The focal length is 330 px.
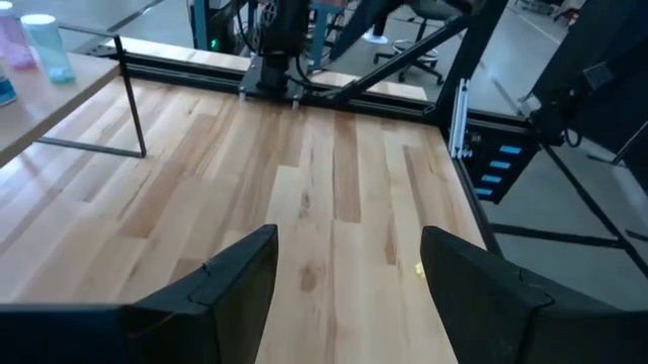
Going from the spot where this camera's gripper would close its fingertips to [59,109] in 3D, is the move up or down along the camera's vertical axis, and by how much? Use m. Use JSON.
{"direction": "up", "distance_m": 0.092}

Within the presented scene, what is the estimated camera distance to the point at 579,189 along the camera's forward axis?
2119 mm

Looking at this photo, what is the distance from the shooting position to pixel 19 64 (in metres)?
0.351

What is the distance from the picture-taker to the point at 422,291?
0.402 metres

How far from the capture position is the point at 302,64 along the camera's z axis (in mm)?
674

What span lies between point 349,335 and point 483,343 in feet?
0.996

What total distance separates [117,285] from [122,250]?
0.046m

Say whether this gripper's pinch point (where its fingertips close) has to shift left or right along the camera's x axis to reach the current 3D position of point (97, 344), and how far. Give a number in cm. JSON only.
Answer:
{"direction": "left", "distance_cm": 3.4}

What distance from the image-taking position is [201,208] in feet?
1.446

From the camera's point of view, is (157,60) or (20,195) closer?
(20,195)

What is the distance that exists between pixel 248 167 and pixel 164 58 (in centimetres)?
38.2

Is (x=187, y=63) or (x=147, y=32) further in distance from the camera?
(x=147, y=32)

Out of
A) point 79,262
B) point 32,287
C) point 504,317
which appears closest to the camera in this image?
point 504,317

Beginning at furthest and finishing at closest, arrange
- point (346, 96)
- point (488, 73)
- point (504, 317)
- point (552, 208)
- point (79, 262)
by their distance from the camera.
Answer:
point (488, 73)
point (552, 208)
point (346, 96)
point (79, 262)
point (504, 317)

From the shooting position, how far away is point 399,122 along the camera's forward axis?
692 millimetres

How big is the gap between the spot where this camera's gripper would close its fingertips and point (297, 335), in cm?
27.2

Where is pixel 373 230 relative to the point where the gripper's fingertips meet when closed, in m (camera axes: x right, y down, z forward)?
(0.056, 0.045, 0.352)

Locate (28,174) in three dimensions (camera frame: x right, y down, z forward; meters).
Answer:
(-0.399, -0.014, 0.435)

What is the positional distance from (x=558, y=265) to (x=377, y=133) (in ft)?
4.984

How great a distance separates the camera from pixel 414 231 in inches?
18.62

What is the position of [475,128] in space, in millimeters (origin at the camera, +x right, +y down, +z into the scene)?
(321, -120, 701)

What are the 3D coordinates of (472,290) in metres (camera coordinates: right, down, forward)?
(0.035, 0.025, 0.077)

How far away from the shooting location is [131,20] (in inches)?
114.20

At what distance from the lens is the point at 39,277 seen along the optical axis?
0.340 meters

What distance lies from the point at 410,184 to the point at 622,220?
2190mm

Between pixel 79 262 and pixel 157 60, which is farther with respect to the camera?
pixel 157 60

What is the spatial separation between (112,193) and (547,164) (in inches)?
104.21
